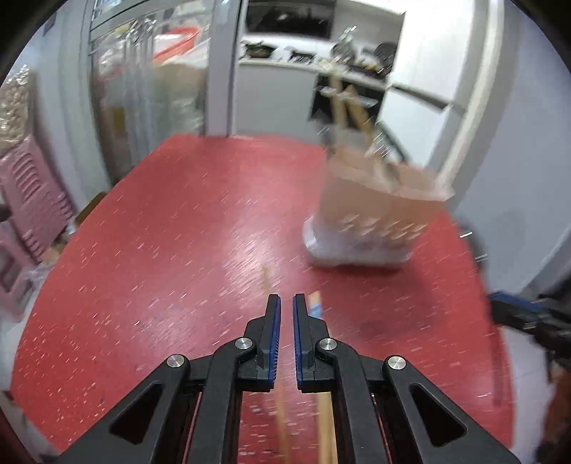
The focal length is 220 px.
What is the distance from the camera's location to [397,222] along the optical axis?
20.3 cm

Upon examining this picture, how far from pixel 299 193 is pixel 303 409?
26.8cm

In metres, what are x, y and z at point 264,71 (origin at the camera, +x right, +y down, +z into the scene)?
(-0.202, -1.477, 1.454)

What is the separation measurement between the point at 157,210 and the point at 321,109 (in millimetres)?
1832

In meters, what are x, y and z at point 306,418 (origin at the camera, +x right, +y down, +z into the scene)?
(0.013, 0.125, 0.122)

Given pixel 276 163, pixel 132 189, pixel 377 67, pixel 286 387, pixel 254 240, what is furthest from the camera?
pixel 377 67

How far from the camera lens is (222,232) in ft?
0.784

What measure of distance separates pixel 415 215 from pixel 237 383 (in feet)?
0.715

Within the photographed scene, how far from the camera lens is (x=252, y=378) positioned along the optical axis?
0.213 ft

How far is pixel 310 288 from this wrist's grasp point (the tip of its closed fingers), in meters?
0.077

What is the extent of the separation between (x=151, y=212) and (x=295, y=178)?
222mm

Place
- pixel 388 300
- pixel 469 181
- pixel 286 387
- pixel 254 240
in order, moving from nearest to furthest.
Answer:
pixel 286 387, pixel 388 300, pixel 254 240, pixel 469 181

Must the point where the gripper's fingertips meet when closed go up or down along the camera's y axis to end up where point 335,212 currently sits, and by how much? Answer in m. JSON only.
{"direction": "up", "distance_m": 0.065}

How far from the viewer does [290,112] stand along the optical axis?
5.585ft

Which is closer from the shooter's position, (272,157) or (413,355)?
(413,355)

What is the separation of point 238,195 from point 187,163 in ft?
0.482

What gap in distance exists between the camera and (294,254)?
231 mm

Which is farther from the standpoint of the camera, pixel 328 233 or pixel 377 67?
pixel 377 67

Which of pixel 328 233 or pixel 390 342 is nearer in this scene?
pixel 390 342

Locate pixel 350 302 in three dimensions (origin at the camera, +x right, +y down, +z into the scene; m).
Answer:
(0.060, 0.055, 0.197)

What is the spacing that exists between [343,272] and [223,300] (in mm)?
122

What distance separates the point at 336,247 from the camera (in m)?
0.219

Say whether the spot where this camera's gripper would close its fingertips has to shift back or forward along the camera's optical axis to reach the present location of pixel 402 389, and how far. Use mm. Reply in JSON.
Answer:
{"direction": "back", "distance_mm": 80}

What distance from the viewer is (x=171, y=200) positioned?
0.269m

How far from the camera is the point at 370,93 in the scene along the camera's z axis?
1.436m

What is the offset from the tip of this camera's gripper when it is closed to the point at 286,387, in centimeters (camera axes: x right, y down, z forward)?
(-0.1, 7.1, 0.8)

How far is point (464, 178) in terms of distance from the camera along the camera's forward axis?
16.60 inches
